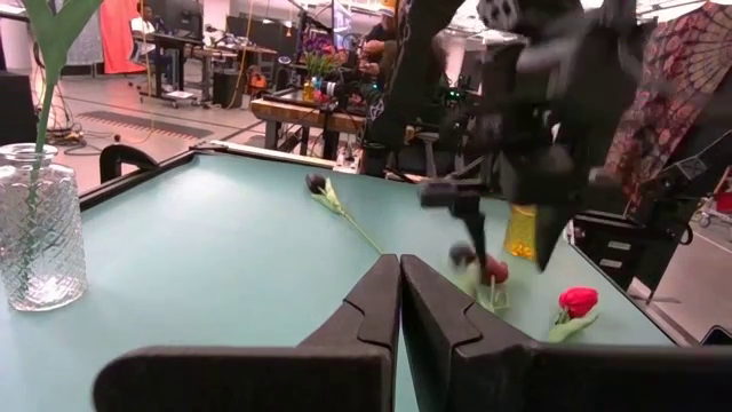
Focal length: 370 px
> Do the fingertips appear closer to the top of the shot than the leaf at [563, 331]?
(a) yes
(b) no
(a)
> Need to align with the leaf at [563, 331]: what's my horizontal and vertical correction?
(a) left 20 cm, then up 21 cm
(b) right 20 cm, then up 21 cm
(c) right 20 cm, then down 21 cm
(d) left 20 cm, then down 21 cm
(c)
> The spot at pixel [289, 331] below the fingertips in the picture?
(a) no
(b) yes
(b)
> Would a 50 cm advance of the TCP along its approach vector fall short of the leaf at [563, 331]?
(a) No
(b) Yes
(a)
